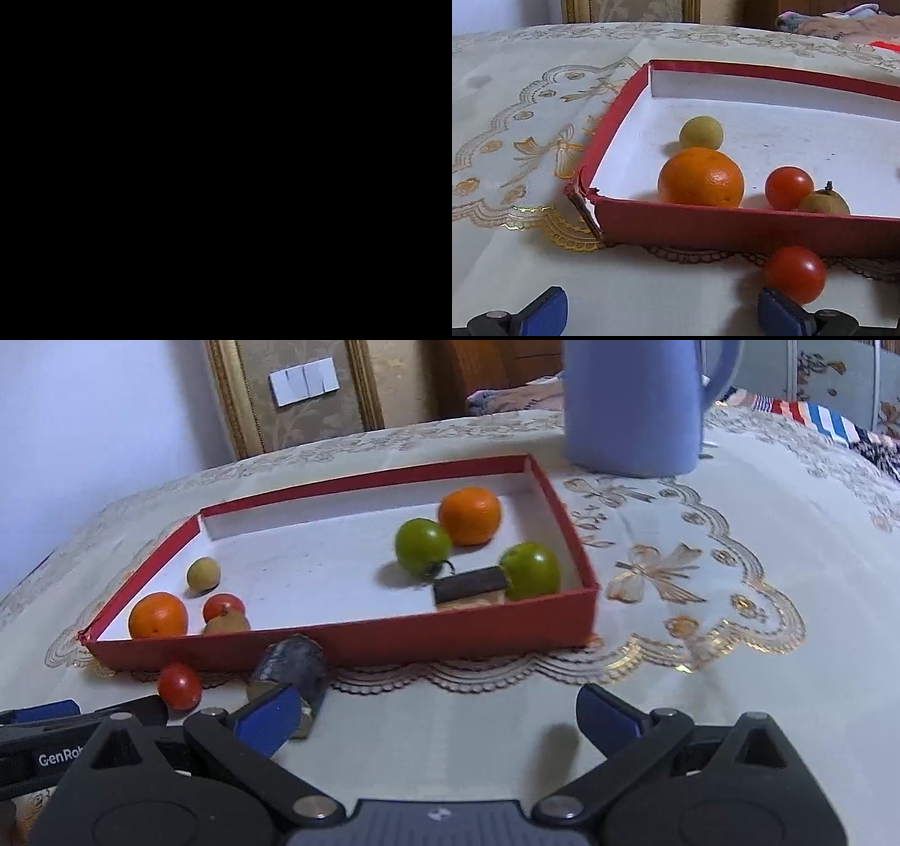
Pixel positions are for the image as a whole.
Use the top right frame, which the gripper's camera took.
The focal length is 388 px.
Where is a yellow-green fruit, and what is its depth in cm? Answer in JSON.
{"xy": [701, 132], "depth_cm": 24.7}
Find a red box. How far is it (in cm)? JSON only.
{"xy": [822, 230], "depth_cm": 16.6}
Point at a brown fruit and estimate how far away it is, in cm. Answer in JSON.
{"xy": [823, 202], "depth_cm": 18.1}
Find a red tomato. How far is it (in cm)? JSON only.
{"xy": [789, 188], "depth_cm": 19.8}
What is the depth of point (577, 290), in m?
0.170
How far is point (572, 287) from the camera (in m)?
0.171
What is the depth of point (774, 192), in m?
0.202
